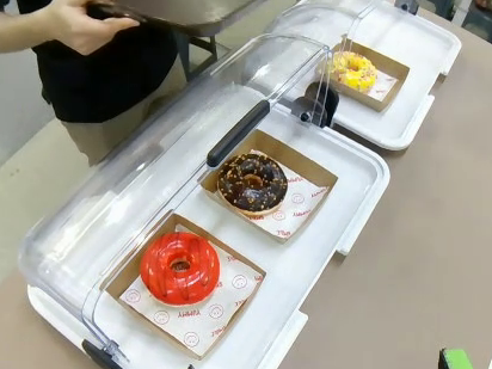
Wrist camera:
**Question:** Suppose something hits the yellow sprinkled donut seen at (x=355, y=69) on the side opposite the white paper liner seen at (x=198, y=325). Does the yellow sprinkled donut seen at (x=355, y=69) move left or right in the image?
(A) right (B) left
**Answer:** (B)

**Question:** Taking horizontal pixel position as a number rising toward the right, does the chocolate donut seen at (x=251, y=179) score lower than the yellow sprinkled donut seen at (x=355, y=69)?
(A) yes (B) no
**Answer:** (A)

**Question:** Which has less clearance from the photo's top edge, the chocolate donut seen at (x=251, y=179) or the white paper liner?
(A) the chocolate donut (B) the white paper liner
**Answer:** (A)

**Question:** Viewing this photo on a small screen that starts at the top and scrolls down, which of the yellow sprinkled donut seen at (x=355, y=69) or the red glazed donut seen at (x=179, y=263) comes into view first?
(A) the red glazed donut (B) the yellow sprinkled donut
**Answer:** (B)

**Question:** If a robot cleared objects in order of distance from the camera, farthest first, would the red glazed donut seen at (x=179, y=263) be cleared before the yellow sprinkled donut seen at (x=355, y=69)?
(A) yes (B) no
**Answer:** (B)

